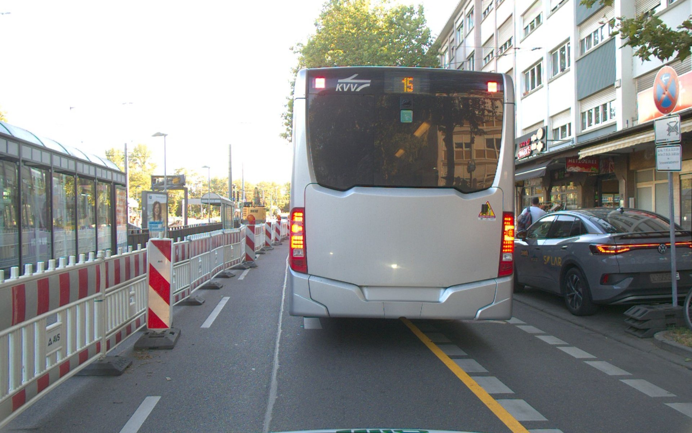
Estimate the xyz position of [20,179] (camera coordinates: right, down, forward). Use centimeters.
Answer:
(-552, -53, 970)

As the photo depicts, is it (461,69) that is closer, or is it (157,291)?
(461,69)

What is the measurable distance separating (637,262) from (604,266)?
16.8 inches

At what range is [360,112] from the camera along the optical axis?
6.27 m

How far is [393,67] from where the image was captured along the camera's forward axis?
6369 millimetres

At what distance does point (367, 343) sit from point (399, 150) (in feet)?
6.63

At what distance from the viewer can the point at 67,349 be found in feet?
15.6

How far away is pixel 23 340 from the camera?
13.1 feet

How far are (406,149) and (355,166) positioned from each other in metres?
0.58

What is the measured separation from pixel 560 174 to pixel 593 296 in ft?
57.4

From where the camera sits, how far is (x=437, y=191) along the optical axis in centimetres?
627

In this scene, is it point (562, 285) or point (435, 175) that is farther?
point (562, 285)

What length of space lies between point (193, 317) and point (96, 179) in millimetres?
6875

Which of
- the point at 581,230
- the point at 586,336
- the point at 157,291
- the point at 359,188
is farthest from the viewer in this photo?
the point at 581,230

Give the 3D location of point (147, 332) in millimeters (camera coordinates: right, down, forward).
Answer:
(-2381, 1335, 6804)

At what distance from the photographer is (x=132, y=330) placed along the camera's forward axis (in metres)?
6.57

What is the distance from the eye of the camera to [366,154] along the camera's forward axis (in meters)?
6.25

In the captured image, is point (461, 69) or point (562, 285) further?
point (562, 285)

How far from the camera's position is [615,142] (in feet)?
53.1

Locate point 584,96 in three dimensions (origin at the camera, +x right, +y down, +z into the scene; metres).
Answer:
(8.95, -4.26, 22.39)

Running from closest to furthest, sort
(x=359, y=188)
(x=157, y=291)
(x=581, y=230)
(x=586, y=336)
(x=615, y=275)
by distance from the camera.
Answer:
(x=359, y=188)
(x=157, y=291)
(x=586, y=336)
(x=615, y=275)
(x=581, y=230)

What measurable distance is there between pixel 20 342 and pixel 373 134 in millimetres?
3770

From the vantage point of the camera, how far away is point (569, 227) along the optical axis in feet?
32.0
